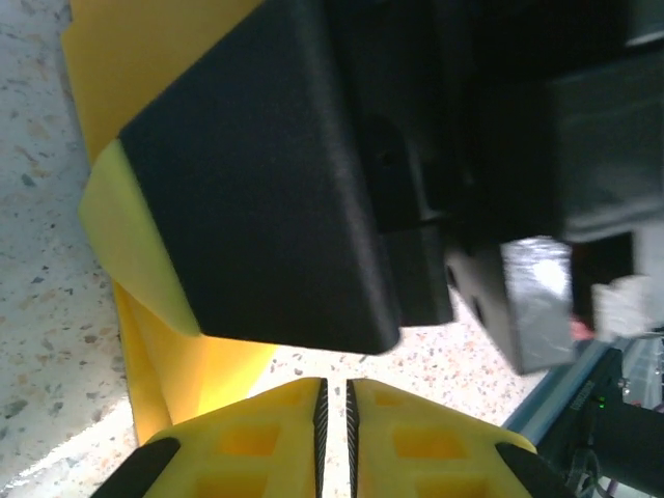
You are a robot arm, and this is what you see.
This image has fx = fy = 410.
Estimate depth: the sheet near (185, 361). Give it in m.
0.112m
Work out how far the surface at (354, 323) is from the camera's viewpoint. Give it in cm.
6.7cm
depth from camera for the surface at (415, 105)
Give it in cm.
6.1cm
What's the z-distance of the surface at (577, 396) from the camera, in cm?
34.0cm
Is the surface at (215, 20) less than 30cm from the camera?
Yes
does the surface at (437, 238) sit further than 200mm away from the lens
No
